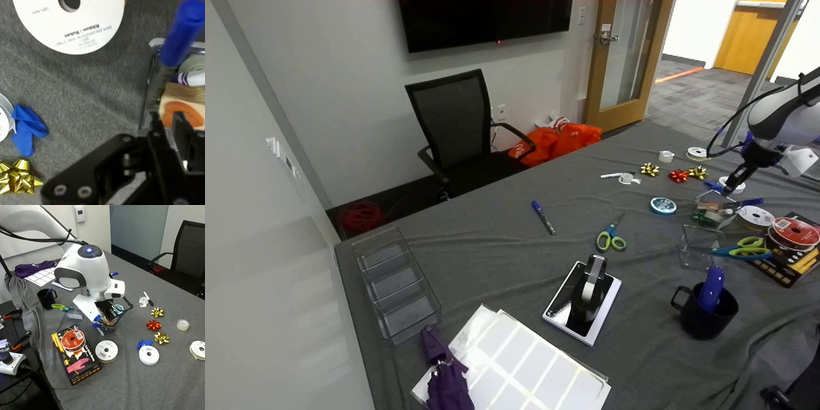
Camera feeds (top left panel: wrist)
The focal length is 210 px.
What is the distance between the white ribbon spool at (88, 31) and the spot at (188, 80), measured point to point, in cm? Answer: About 11.0 cm.
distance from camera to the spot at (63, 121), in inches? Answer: About 11.7 in.
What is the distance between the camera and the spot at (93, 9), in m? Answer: About 0.201 m.
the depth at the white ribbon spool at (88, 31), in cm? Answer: About 21.3 cm.
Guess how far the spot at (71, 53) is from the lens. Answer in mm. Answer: About 227 mm.
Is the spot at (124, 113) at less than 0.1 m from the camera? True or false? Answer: False.
